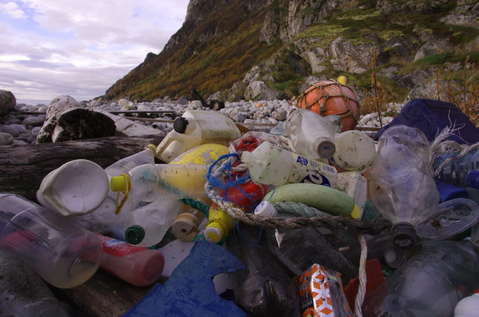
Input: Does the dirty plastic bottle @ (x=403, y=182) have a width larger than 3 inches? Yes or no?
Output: yes
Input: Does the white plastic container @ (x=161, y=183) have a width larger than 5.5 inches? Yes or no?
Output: no
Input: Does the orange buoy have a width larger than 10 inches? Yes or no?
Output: no
